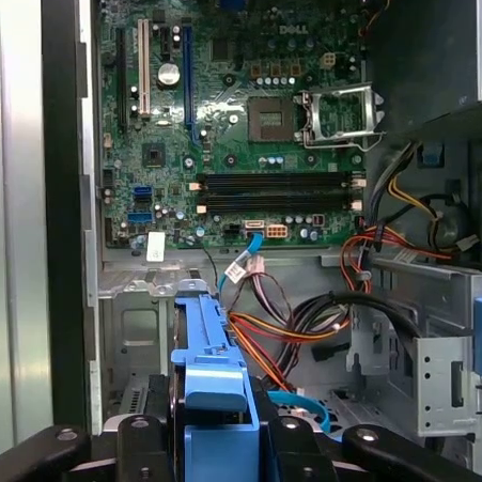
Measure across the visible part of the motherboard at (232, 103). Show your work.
True size ≈ 22.0 cm
Opposite edges: (232, 10), (232, 246)
Size in the image = 246 − 10 = 236 px
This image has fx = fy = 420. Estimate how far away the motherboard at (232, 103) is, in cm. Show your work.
Depth = focal length × true size ÷ size in the image = 420 × 22.0 ÷ 236 = 39.2 cm
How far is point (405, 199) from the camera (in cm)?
35.2
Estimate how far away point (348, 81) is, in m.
0.390
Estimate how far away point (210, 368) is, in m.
0.124
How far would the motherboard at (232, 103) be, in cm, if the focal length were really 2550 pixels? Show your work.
Depth = focal length × true size ÷ size in the image = 2550 × 22.0 ÷ 236 = 237.7 cm
